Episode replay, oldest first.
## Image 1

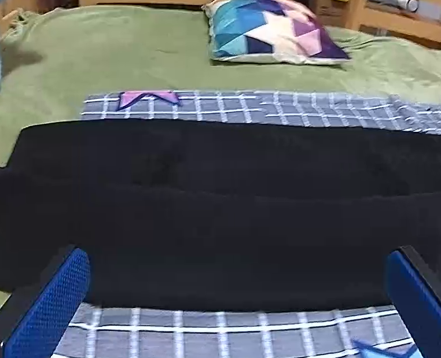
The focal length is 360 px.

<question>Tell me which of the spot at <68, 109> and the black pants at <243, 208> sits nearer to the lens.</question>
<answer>the black pants at <243, 208></answer>
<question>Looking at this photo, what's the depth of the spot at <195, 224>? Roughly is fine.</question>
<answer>0.41 m</answer>
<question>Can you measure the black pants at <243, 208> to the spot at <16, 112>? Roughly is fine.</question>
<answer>0.47 m</answer>
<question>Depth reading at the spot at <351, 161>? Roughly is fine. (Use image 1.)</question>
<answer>0.56 m</answer>
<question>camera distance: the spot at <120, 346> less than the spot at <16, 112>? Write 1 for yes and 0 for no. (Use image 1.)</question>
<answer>1</answer>
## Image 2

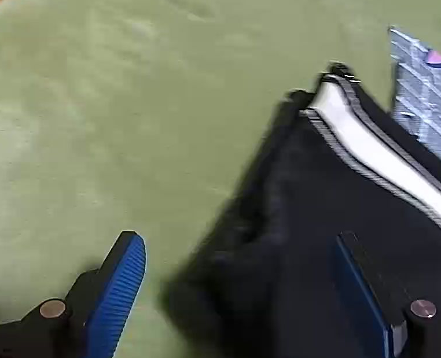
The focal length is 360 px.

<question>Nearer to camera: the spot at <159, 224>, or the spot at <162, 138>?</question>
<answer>the spot at <159, 224></answer>
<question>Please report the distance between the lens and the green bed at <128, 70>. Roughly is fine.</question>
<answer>0.22 m</answer>
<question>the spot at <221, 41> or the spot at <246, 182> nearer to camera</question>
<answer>the spot at <246, 182></answer>
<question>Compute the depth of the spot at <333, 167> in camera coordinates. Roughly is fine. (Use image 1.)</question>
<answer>0.54 m</answer>
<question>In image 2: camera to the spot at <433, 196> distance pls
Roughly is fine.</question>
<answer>0.25 m</answer>
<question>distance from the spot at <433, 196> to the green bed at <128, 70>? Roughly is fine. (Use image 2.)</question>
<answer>0.25 m</answer>
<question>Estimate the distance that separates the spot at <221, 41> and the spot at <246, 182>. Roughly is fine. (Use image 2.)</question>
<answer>0.13 m</answer>
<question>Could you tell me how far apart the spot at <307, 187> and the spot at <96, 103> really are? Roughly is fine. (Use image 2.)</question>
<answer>0.13 m</answer>
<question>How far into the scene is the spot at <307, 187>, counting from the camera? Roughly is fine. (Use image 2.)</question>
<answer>0.21 m</answer>
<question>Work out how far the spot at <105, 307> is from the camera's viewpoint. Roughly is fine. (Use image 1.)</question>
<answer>0.34 m</answer>
